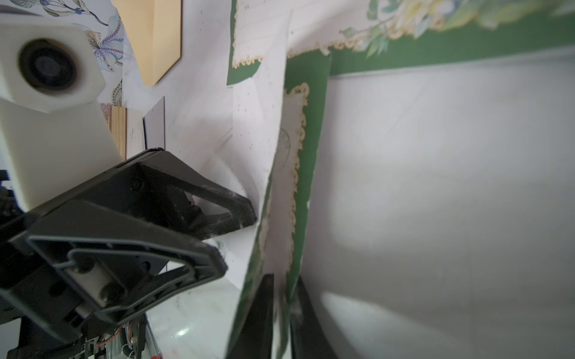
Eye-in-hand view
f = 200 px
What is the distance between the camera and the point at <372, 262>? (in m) 0.07
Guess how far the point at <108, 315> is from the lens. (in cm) 10
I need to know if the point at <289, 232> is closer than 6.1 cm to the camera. nope
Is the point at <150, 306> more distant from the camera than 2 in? yep
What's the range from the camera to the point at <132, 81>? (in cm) 42
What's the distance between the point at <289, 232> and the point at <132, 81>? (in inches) 20
